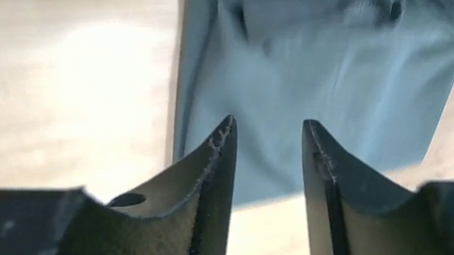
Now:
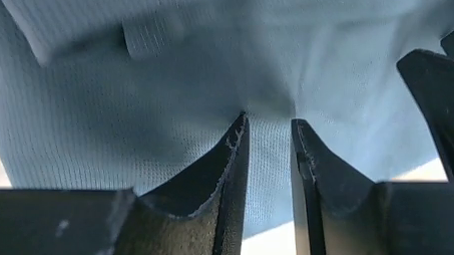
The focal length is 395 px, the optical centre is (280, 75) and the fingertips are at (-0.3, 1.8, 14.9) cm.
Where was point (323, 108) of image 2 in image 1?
[343, 111]
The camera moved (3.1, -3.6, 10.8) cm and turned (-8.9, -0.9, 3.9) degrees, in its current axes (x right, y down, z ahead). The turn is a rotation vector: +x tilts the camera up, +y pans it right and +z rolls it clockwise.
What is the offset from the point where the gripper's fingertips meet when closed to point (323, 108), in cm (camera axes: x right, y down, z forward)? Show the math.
Match in image 1: (343, 111)
Lens distortion: small
Corrected for the turn = (343, 111) rotated by (8.9, 0.9, -3.9) degrees = (350, 45)
Parallax in y = 45 - 108 = -63 px
Pixels from centre = 45 - 75 = -30 px
Depth = (focal length * move down - pixels from centre * move ahead) / parallax = (395 * (-3.6) - (-30) * 10.8) / (-63) = (-1422 - (-324)) / (-63) = -1098 / (-63) = 17.4 cm
Right of the camera = (x - centre x) * depth / focal length = (323 - 280) * 17.4 / 395 = 1.9 cm
Down from the camera = (y - centre y) * depth / focal length = (108 - 75) * 17.4 / 395 = 1.5 cm
From the fingertips = (right, down, depth) - fingertips = (1.9, 1.5, 17.4) - (-0.3, 1.8, 14.9) = (2.2, -0.3, 2.5) cm
Between the fingers? no
